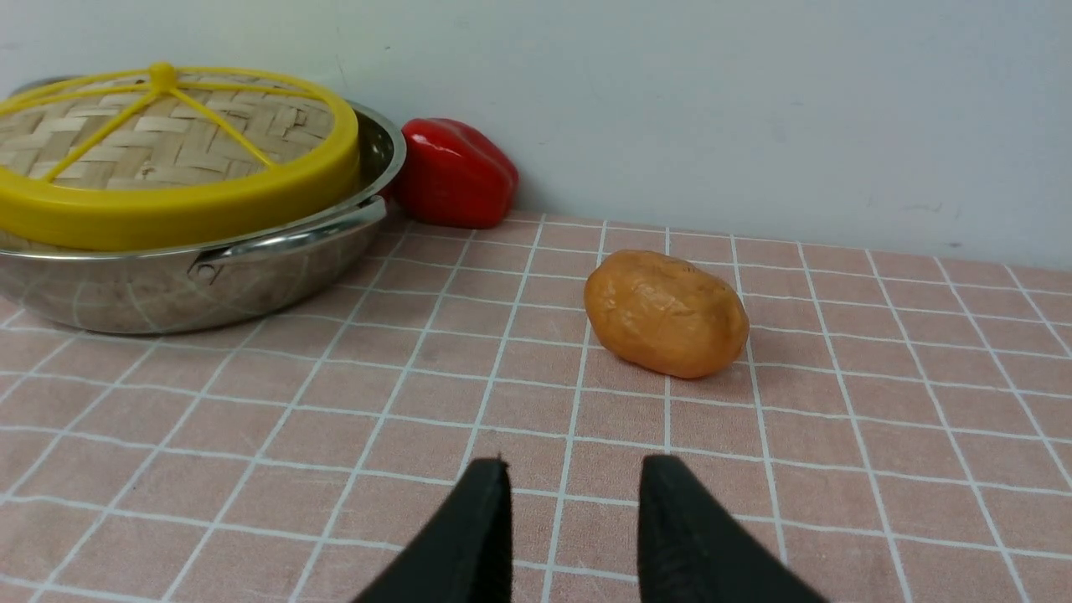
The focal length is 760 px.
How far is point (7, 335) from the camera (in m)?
0.431
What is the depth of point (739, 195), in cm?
56.4
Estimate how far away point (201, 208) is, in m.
0.393
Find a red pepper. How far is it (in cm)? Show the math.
Pixel: (456, 185)
Edge pixels: (450, 226), (465, 124)
Apparent size = sqrt((465 - 450)^2 + (226 - 124)^2) = 103 px
Real size ≈ 7.5 cm
Distance = focal length * real size / apparent size = 760 * 7.5 / 103 = 55.3 cm
